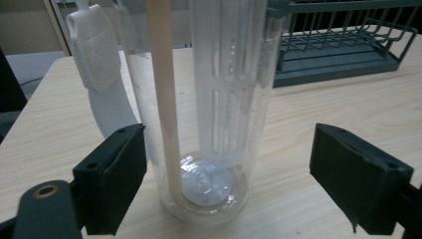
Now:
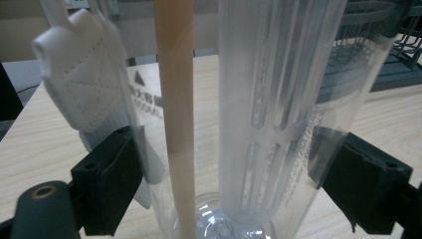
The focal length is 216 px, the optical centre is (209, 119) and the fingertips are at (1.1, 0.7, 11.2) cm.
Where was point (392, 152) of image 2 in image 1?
[353, 125]
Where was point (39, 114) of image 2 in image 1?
[49, 94]
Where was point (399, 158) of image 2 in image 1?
[358, 129]
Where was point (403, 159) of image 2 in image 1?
[361, 130]
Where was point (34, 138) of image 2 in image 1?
[46, 114]
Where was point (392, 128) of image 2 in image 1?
[358, 107]
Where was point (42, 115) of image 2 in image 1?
[51, 95]
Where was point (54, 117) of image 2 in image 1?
[62, 97]
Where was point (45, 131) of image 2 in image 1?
[55, 108]
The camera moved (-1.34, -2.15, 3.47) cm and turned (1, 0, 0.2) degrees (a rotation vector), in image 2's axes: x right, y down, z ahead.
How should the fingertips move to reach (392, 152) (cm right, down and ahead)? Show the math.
Match in image 1: (353, 125)
Lens distortion: small
Without the rotation = (353, 125) rotated by (-1, 0, -0.2) degrees = (353, 128)
Parallax in x = 353 - 392 = -39 px
Pixels from centre = 353 - 209 = 144 px
Depth = (focal length · move right - pixels from centre · move ahead) / parallax = (216 · (-1.34) - 144 · 3.47) / (-39) = (-289.44 - 499.68) / (-39) = -789.12 / (-39) = 20.2 cm
Right of the camera ≈ 17.3 cm
Down from the camera ≈ 3.2 cm
Offset = (right, down, depth) - fingertips = (17.3, 3.2, 20.2) - (1.1, 0.7, 11.2) = (16.2, 2.5, 9.0) cm
Between the fingers? no
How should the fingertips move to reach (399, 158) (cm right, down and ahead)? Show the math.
Match in image 1: (358, 129)
Lens distortion: small
Without the rotation = (358, 129) rotated by (-1, 0, -0.2) degrees = (358, 132)
Parallax in x = 358 - 399 = -41 px
Pixels from centre = 358 - 209 = 149 px
Depth = (focal length · move right - pixels from centre · move ahead) / parallax = (216 · (-1.34) - 149 · 3.47) / (-41) = (-289.44 - 517.03) / (-41) = -806.47 / (-41) = 19.7 cm
Right of the camera ≈ 17.5 cm
Down from the camera ≈ 3.7 cm
Offset = (right, down, depth) - fingertips = (17.5, 3.7, 19.7) - (1.1, 0.7, 11.2) = (16.4, 3.0, 8.5) cm
Between the fingers? no
